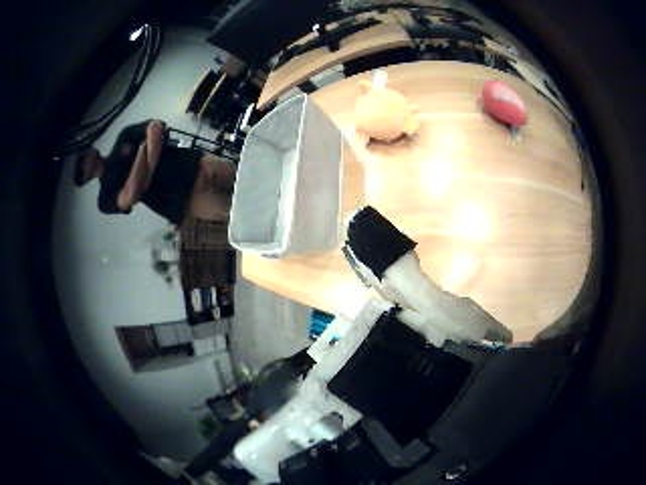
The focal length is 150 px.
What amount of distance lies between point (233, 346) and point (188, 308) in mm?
1322

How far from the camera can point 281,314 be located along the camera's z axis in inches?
61.82

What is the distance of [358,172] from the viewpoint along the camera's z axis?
0.341m

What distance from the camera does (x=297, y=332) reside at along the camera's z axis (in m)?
1.422

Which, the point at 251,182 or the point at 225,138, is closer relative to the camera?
the point at 251,182

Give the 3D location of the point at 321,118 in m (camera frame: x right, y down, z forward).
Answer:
(0.002, -0.269, 0.288)

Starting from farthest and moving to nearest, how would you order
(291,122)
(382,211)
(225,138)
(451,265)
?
1. (225,138)
2. (291,122)
3. (382,211)
4. (451,265)

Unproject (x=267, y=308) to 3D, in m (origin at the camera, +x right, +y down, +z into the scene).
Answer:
(-0.657, 0.855, 1.721)

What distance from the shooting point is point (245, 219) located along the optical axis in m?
0.391

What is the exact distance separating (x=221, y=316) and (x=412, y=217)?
295.9 cm

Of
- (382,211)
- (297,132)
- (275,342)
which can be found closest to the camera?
(382,211)

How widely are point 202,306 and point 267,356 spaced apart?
48.42 inches

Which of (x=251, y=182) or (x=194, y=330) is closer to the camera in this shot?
(x=251, y=182)

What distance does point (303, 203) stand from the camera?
255 millimetres

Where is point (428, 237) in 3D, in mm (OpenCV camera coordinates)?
(201, -2, 250)

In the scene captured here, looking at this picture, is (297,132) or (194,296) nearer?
(297,132)

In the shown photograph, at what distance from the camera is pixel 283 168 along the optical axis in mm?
482

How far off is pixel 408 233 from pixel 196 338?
3248 millimetres

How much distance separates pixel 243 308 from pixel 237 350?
1.150 m

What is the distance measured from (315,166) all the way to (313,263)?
9.32 inches

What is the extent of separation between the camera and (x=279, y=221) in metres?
0.473

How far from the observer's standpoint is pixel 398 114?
219mm

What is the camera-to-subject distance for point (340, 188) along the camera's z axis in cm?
35.9
